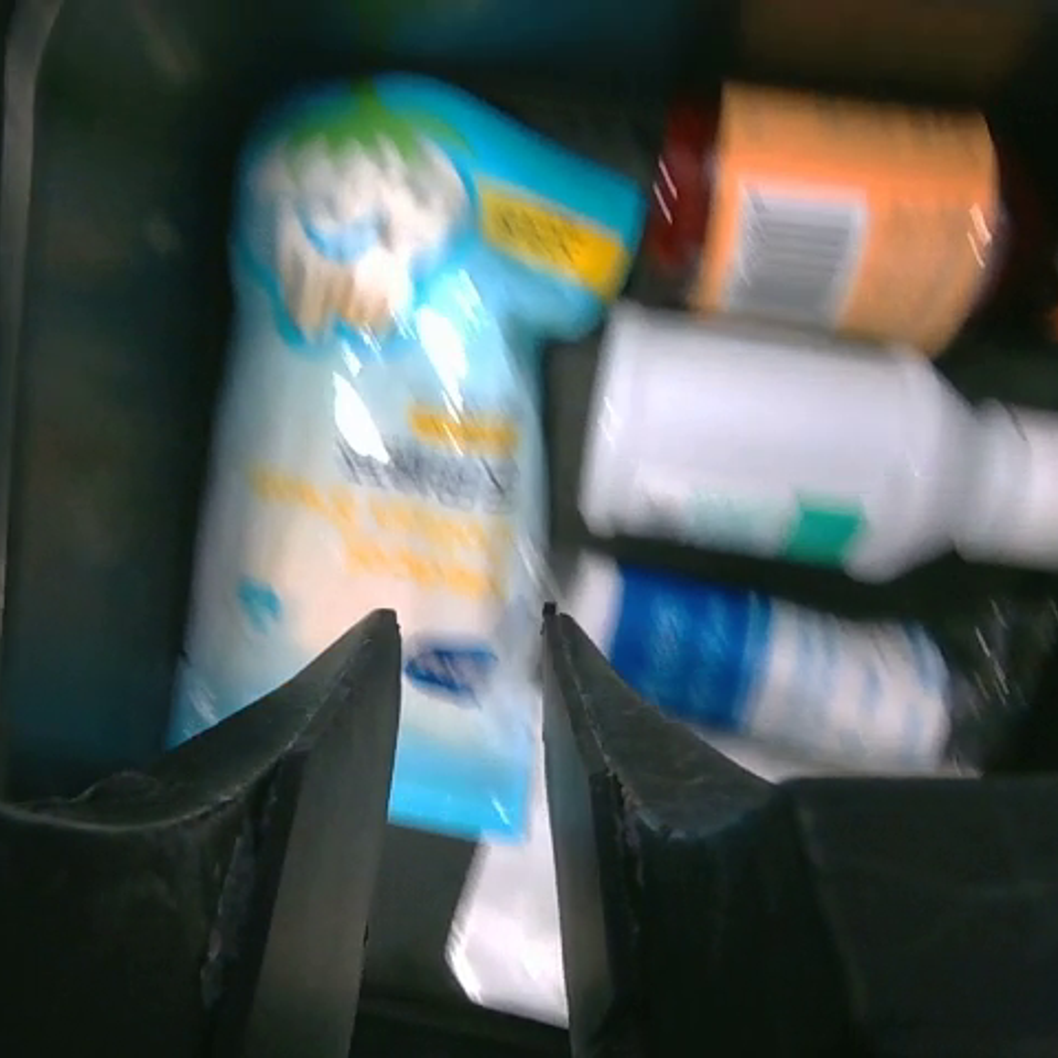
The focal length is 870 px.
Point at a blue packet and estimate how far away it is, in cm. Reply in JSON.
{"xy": [422, 241], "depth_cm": 18.5}
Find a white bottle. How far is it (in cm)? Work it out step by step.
Location: (770, 441)
Opposite edges: (834, 565), (870, 350)
Apparent size = √((870 − 834)² + (565 − 350)²) = 218 px
Actual size ≈ 4.3 cm
Depth = focal length × actual size ÷ apparent size = 870 × 4.3 ÷ 218 = 17.2 cm
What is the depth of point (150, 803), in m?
0.069
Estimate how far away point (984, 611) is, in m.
0.190
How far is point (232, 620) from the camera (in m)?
0.218
